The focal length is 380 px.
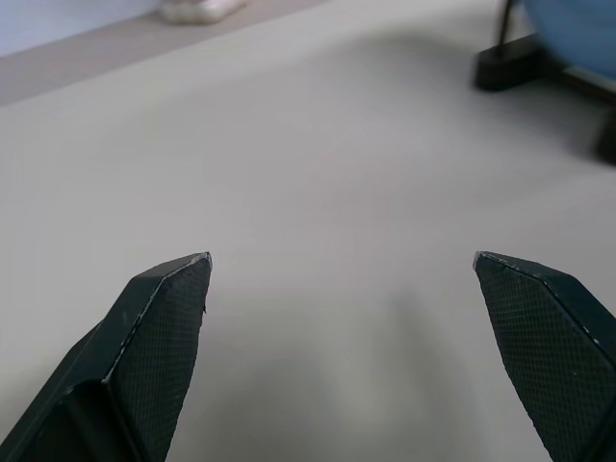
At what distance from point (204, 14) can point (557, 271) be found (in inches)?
19.10

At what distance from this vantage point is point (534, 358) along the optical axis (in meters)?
0.08

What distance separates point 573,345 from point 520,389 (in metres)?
0.02

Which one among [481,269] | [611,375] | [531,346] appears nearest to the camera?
[611,375]

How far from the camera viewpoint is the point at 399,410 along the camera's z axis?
0.10 meters

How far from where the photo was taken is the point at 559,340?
68mm

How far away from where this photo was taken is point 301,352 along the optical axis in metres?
0.12

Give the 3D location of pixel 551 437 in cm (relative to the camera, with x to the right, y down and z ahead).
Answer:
(4.6, 3.8, 7.0)

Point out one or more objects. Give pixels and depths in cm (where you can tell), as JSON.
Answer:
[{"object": "blue plate", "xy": [569, 23]}, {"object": "wooden dish rack", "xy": [526, 63], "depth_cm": 23.6}]

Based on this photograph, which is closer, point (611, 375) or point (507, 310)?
point (611, 375)

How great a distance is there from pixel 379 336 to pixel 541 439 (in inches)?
2.16

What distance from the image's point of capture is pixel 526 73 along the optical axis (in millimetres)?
241

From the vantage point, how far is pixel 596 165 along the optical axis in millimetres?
176

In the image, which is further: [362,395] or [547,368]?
[362,395]

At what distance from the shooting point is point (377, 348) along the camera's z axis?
12.0 centimetres

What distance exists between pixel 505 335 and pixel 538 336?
0.045 ft

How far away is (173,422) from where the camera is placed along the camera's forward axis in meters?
0.07

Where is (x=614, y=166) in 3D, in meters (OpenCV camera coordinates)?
(0.142, -0.030, 0.173)
